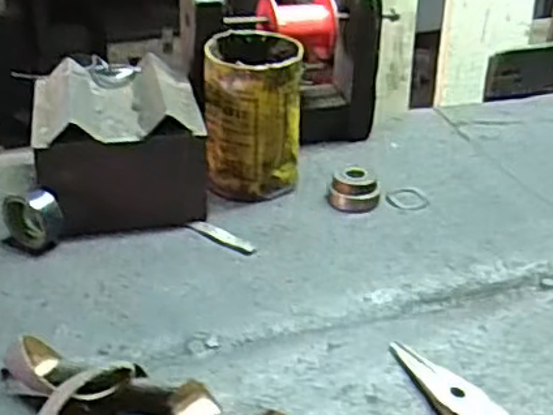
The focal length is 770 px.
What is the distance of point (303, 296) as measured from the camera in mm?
498

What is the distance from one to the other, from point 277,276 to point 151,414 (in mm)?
142

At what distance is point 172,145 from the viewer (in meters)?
0.542

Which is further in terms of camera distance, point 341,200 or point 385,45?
point 385,45

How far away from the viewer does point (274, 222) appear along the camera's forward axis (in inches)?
22.79

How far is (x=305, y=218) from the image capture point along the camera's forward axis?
586 mm

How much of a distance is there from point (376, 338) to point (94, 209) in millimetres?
219

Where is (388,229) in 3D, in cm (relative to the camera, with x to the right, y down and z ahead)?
(8.3, 1.6, 57.2)

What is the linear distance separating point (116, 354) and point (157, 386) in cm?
5.6

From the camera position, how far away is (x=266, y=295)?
1.633 feet

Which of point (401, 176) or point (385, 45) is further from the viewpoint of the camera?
point (385, 45)

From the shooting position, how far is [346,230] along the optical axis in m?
0.571

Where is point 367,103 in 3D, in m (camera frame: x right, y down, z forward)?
(0.080, -0.092, 0.683)

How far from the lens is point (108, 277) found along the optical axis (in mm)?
512

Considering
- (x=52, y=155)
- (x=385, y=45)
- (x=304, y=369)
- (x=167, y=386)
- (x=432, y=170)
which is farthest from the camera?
(x=385, y=45)

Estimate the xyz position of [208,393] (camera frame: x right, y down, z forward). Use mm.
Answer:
(-37, 99, 408)

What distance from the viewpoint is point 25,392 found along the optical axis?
0.423m

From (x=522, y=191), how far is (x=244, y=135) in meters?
0.237

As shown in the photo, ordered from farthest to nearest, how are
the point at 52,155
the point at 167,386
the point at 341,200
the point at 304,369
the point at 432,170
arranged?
the point at 432,170 → the point at 341,200 → the point at 52,155 → the point at 304,369 → the point at 167,386

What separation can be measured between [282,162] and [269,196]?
0.099 ft

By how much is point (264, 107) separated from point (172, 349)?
20.0 centimetres

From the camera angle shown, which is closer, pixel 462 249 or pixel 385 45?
pixel 462 249

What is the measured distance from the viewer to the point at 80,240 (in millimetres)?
550
